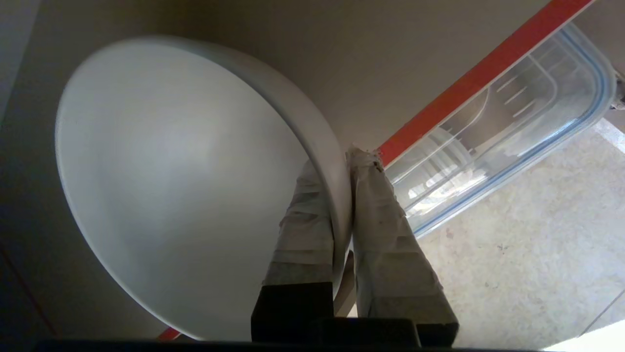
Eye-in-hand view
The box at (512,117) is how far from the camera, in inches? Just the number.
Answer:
11.8
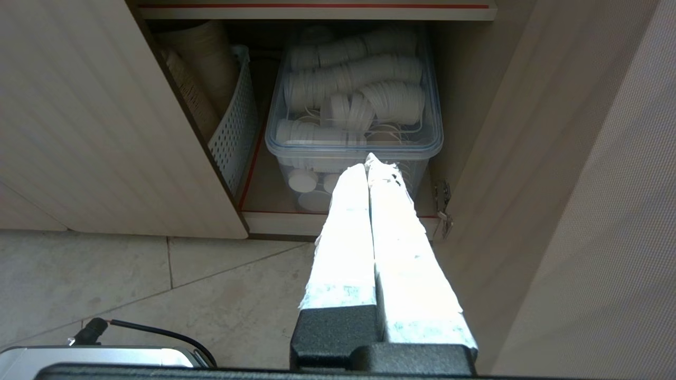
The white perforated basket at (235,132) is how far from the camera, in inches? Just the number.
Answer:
28.2
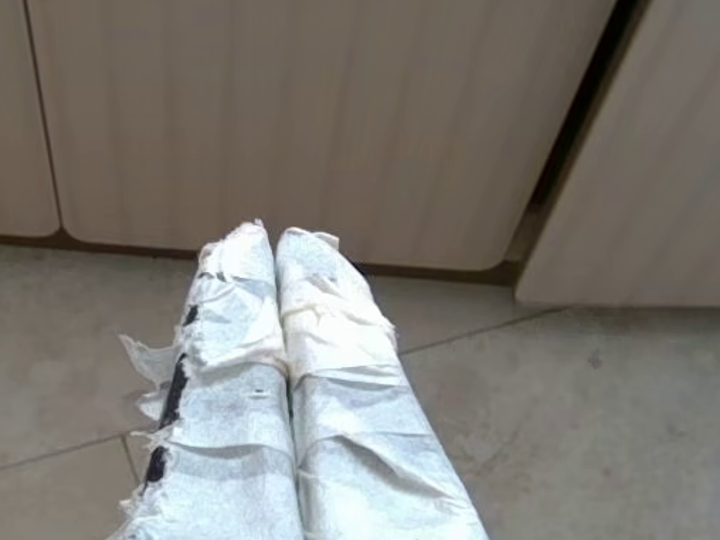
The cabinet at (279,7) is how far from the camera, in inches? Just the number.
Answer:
27.2
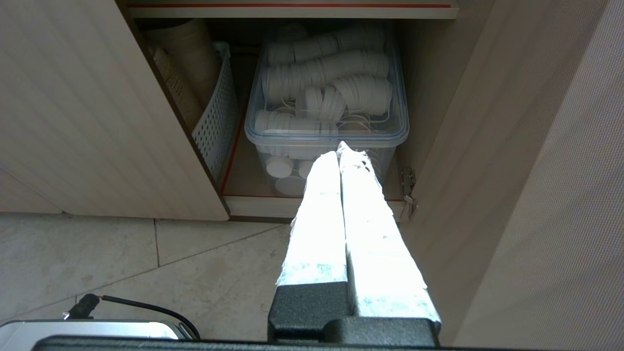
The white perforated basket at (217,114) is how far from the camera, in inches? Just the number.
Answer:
28.1
